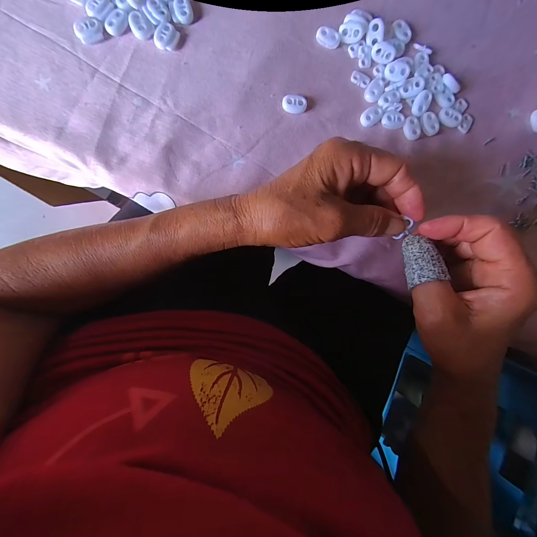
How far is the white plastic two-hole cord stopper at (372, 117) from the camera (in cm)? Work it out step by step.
Edges: (360, 123), (382, 109)
Physical span ≈ 2.4 cm
Span in the image = √((382 − 360)² + (123 − 109)²) = 26 px
Focal length ≈ 260 px
Distance from the camera = focal length × physical span ÷ span in the image = 260 × 2.4 ÷ 26 = 24.0 cm
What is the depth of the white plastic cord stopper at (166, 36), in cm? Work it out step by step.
Edges: (166, 22), (166, 50)
Physical span ≈ 2.5 cm
Span in the image = 50 − 22 = 28 px
Distance from the camera = focal length × physical span ÷ span in the image = 260 × 2.5 ÷ 28 = 23.2 cm
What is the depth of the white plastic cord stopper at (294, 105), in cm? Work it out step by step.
Edges: (281, 104), (307, 104)
Physical span ≈ 2.4 cm
Span in the image = 307 − 281 = 26 px
Distance from the camera = focal length × physical span ÷ span in the image = 260 × 2.4 ÷ 26 = 24.0 cm
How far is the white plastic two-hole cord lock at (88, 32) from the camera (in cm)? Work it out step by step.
Edges: (73, 30), (103, 30)
Physical span ≈ 2.6 cm
Span in the image = 103 − 73 = 30 px
Distance from the camera = focal length × physical span ÷ span in the image = 260 × 2.6 ÷ 30 = 22.5 cm
